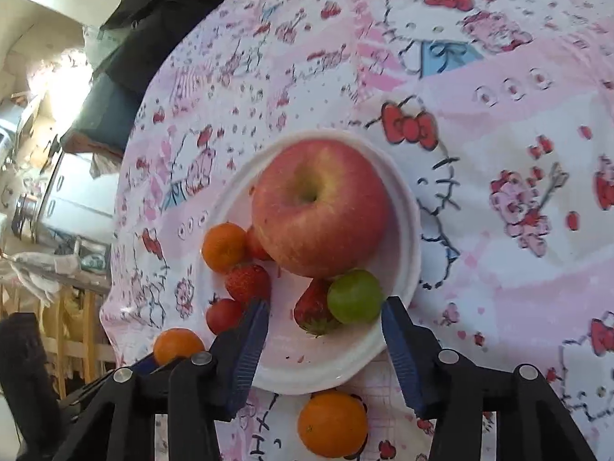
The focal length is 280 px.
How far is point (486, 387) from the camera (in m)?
0.06
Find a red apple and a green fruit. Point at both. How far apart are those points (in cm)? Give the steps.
Red apple: pixel (321, 210), depth ≈ 14.0 cm
Green fruit: pixel (354, 295), depth ≈ 15.5 cm
Offset in the image plane ≈ 4.9 cm
Depth offset = 15.5 - 14.0 = 1.5 cm
Distance = √(offset in the image plane² + depth offset²) = √(4.9² + 1.5²) = 5.1 cm
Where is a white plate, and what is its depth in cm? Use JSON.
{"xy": [299, 363], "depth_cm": 18.1}
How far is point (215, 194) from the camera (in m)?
0.27
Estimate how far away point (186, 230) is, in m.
0.29
